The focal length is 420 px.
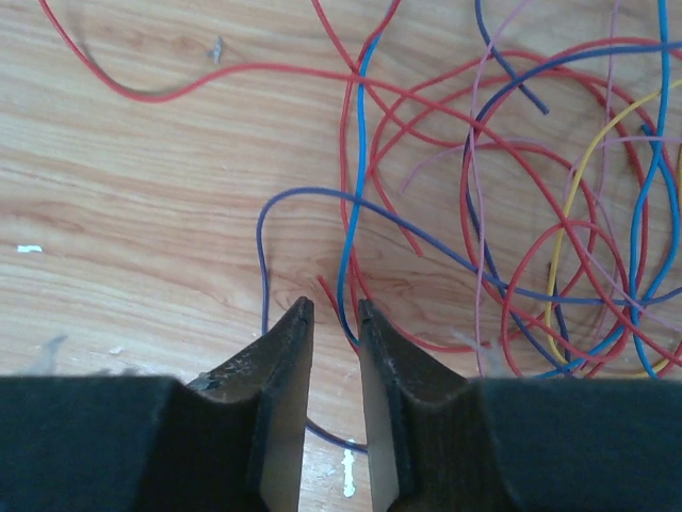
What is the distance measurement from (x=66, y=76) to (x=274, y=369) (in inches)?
5.74

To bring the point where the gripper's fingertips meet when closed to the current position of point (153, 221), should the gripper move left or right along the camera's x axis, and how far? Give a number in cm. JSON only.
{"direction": "left", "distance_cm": 6.5}

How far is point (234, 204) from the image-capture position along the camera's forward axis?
16.0cm

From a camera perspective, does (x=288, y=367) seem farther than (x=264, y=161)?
No

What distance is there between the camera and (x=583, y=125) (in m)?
0.16

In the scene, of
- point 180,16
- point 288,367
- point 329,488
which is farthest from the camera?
point 329,488

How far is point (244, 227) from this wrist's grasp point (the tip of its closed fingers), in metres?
0.04

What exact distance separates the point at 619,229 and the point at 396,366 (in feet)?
0.42

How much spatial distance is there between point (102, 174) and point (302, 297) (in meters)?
0.09

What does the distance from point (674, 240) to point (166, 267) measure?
0.20 metres

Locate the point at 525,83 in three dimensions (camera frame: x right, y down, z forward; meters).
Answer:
(0.071, -0.064, 0.155)

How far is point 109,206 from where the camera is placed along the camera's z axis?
0.16 metres

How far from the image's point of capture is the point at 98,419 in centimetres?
3.1

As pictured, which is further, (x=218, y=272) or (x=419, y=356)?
(x=218, y=272)

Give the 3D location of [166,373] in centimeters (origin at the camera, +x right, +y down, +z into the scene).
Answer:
(-7.0, 4.9, 16.8)

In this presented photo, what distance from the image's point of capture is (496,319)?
0.17 meters

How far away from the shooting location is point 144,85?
0.15 metres

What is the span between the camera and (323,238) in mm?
162

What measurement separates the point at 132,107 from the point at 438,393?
151 mm

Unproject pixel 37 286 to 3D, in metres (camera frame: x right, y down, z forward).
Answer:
(-0.120, 0.013, 0.164)

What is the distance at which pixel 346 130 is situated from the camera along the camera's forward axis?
0.16 meters

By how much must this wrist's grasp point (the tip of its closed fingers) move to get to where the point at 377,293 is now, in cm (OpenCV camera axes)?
(2.2, -0.4, 1.5)

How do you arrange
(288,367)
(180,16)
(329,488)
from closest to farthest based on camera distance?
(288,367) < (180,16) < (329,488)

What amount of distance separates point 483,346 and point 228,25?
0.519 feet

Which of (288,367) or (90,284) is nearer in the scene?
(288,367)

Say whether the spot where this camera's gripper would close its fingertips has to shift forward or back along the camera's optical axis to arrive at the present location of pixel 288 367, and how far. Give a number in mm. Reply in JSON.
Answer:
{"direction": "back", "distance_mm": 63}

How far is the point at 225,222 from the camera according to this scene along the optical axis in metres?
0.16
